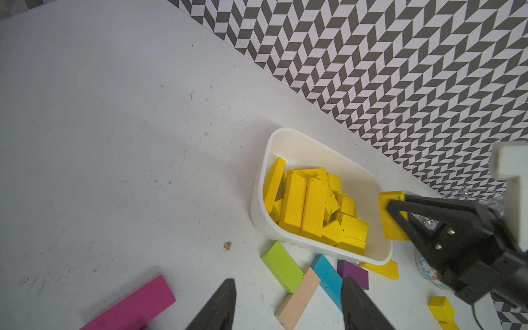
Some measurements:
Question: If the pink block @ column 134, row 302 were in the middle of the frame, which direction, right or left, would the camera turn to put the held block @ column 388, row 227 there instead?
Answer: right

Question: If the pink block @ column 134, row 302 were pushed a little toward the left edge of the frame, would it get farther from the centre?
Answer: yes

Question: Which side of the held block @ column 388, row 227 is its far side from the gripper, left or right, as the camera sees it?
Answer: right

